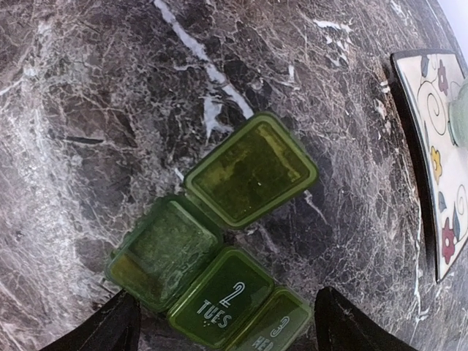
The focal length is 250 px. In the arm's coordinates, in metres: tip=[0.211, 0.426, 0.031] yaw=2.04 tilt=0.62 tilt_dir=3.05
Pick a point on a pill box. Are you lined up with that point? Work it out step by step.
Pill box: at (212, 256)
Where the gripper would land if lowered straight down: (228, 303)
Error right in the image ~ -0.007 m
Error up in the image ~ 0.022 m
Image right, in the arm's axes = (cos(yaw), sin(yaw)) = (cos(2.04), sin(2.04)) = (-0.452, 0.892)
Image up, in the arm's axes = (-sin(yaw), cos(yaw)) = (-0.892, -0.452)
Move = error right * image right + error up * image up = -0.007 * (-0.452, 0.892) + 0.022 * (-0.892, -0.452) = (-0.016, -0.016) m
New position = tip + move = (0.211, 0.426) + (-0.016, -0.016) = (0.195, 0.410) m
Distance to move = sqrt((-0.016)**2 + (-0.016)**2) = 0.023 m
Lined up (within 0.02 m)? 0.023 >= 0.02, so no
